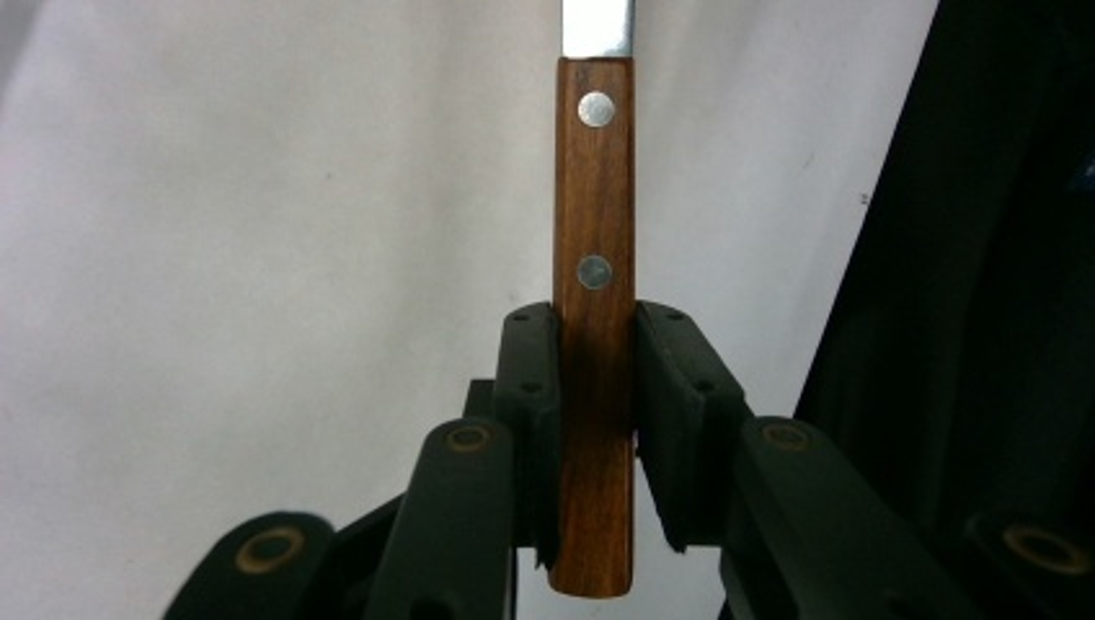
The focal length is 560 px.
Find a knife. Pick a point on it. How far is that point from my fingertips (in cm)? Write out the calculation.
Where the fingertips would meet: at (594, 347), depth ≈ 11.4 cm
Knife: at (595, 321), depth ≈ 8.8 cm
Forward = object depth - fingertip depth = 8.8 - 11.4 = -2.6 cm
Right of the fingertips ≈ -0.2 cm
Down from the fingertips ≈ -0.6 cm
Straight-line distance = √(forward² + right² + down²) = √((-2.6)² + (-0.2)² + (-0.6)²) = 2.7 cm
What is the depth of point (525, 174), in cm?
15.0
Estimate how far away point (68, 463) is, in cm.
13.7
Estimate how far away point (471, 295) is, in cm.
14.9
